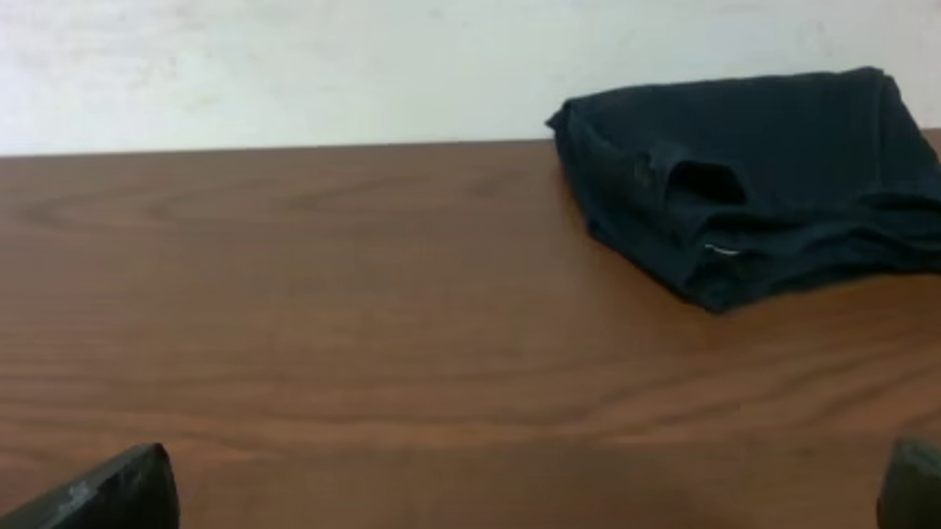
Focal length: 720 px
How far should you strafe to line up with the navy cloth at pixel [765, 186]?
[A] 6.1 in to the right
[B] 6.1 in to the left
[A]
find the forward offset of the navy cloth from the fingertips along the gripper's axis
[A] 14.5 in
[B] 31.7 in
[A]
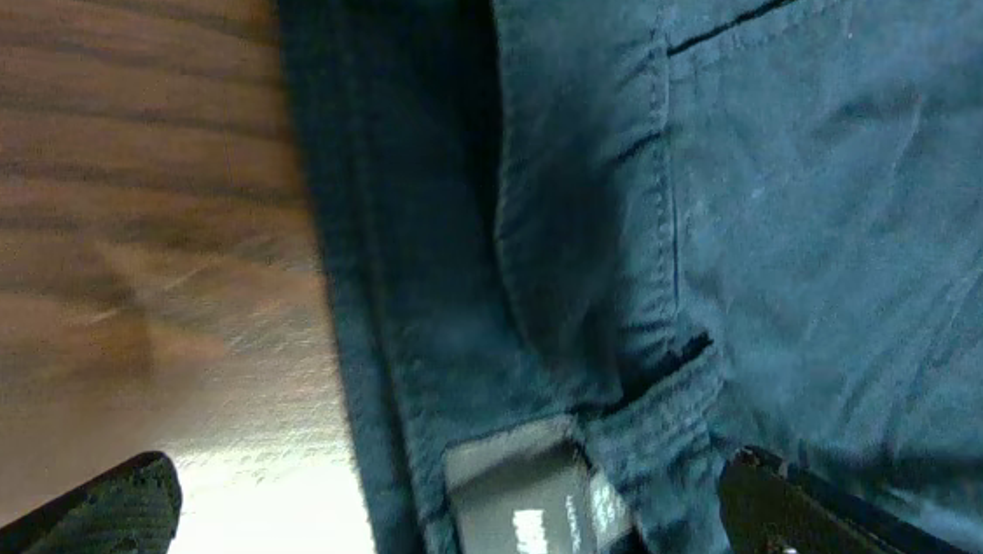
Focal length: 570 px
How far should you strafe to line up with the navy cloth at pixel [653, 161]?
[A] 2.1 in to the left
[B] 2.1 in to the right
[B]
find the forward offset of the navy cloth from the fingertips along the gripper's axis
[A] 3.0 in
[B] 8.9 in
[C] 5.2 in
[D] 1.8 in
[A]
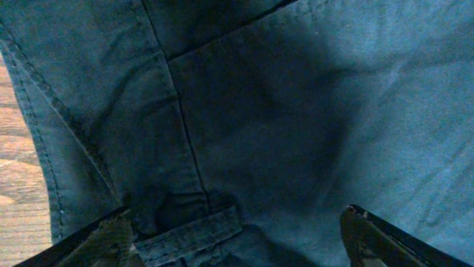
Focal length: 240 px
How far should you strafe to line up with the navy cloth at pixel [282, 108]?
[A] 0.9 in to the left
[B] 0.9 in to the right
[B]
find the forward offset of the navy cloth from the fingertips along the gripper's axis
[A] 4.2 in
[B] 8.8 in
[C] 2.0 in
[C]
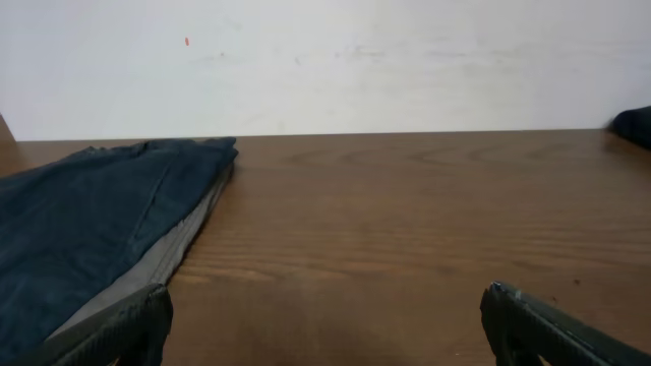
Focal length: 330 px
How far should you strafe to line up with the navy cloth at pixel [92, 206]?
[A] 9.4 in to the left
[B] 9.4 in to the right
[A]
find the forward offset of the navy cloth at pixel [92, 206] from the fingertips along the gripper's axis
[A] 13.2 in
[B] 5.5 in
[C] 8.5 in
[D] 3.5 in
[C]
